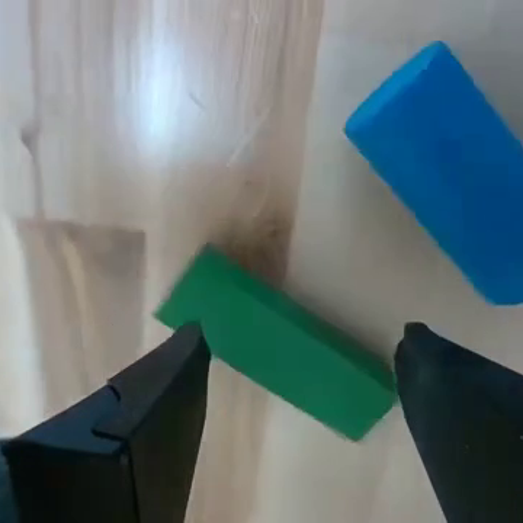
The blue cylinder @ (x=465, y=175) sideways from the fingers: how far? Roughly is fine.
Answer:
Right by 4 cm.
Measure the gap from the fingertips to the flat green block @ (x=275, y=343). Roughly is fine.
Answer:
3 cm.
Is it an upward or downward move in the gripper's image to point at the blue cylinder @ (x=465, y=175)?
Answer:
Up.
